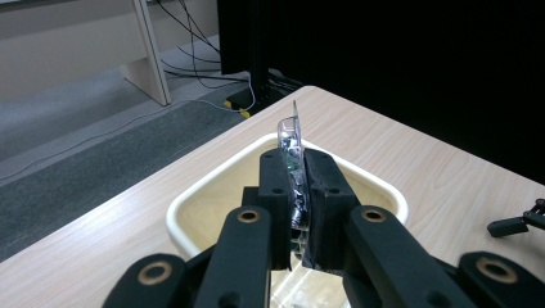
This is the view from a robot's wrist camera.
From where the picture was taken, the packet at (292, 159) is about 114 millimetres away.
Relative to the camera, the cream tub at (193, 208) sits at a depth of 247 millimetres.
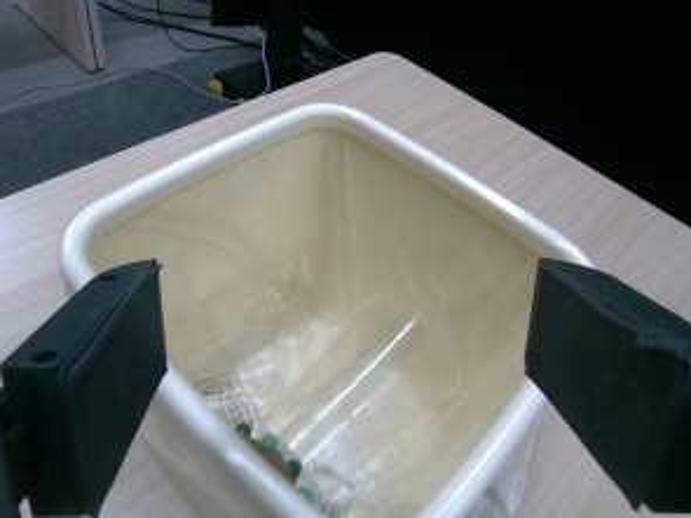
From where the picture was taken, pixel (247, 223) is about 255 millimetres away.
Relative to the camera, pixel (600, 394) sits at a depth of 82 millimetres.
